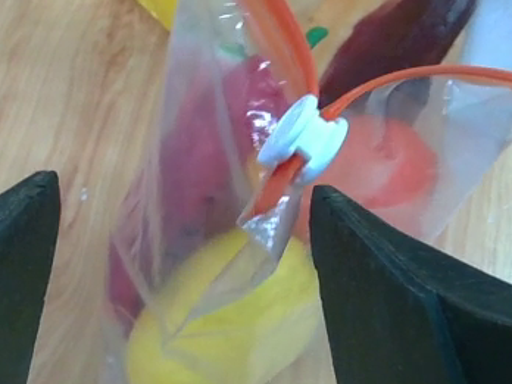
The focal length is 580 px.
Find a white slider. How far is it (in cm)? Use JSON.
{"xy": [302, 133], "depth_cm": 10.1}
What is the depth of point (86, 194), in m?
0.388
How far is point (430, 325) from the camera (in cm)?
7.4
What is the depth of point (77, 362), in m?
0.337
